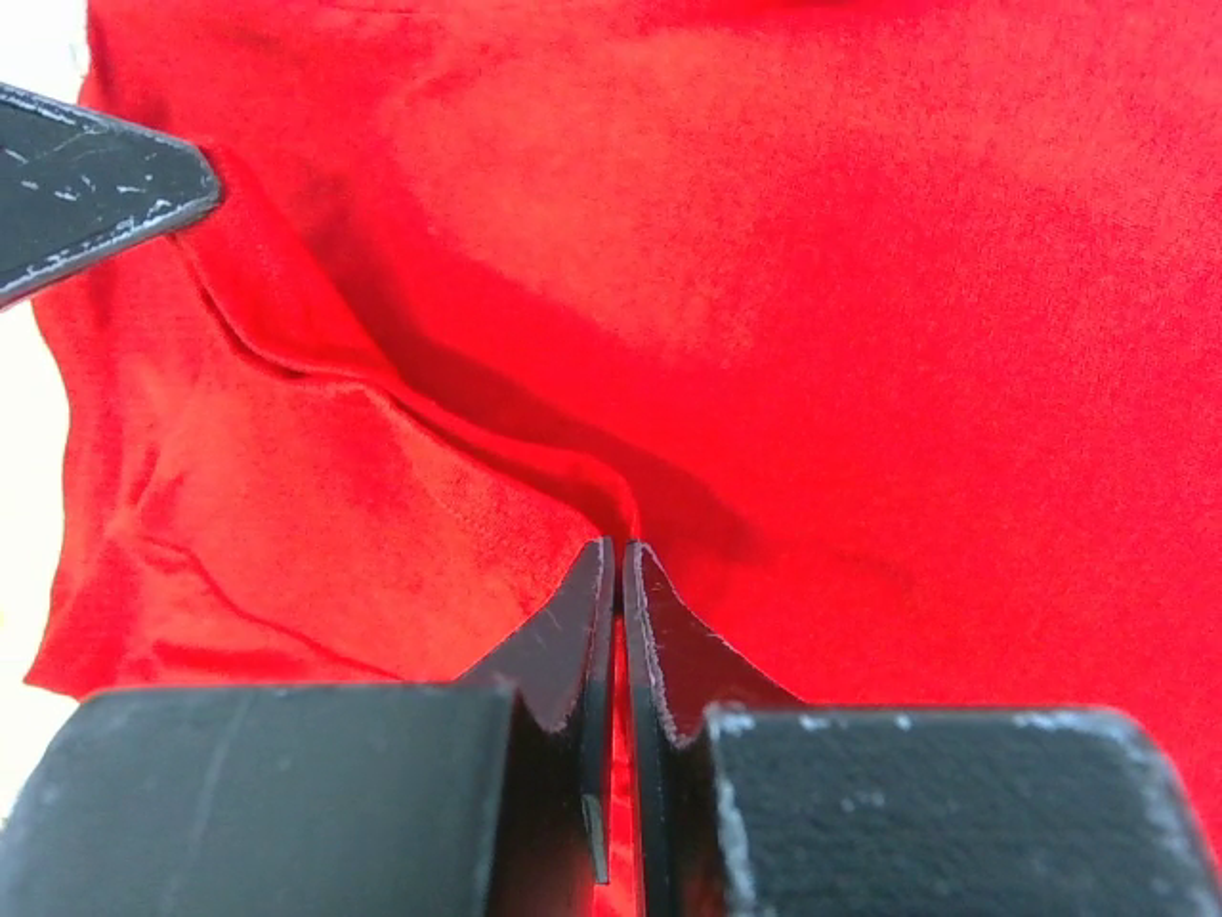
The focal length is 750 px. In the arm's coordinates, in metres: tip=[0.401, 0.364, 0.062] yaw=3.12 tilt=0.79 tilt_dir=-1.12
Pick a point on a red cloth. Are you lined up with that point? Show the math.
Red cloth: pixel (842, 287)
Spot straight below the gripper: (693, 513)
Offset right in the picture ≈ 0.034 m
Offset up in the picture ≈ 0.054 m
Picture right, in the arm's axes = (cos(yaw), sin(yaw)) = (cos(3.12), sin(3.12)) = (-1.000, 0.022)
Picture up, in the arm's axes = (-sin(yaw), cos(yaw)) = (-0.022, -1.000)
Move = offset right × picture right + offset up × picture up = 0.034 × (-1.000, 0.022) + 0.054 × (-0.022, -1.000) = (-0.035, -0.053) m
Target = tip + move = (0.401, 0.364) + (-0.035, -0.053) = (0.366, 0.311) m
Length of the move = √((-0.035)² + (-0.053)²) = 0.064 m
Lined up (within 0.02 m)? 0.064 ≥ 0.02, so no
